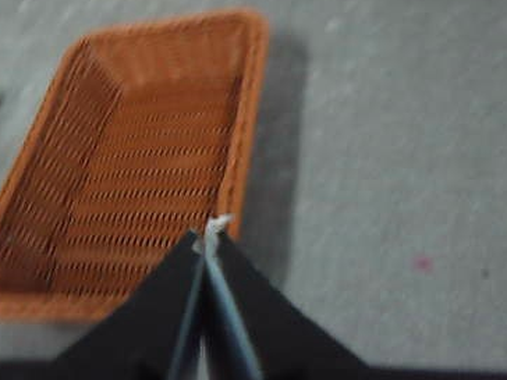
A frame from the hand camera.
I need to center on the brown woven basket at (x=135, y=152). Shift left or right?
Left
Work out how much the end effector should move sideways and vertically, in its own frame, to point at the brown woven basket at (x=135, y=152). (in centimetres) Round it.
7 centimetres left, then 15 centimetres down
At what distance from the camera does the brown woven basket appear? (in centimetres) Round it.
Approximately 54 centimetres
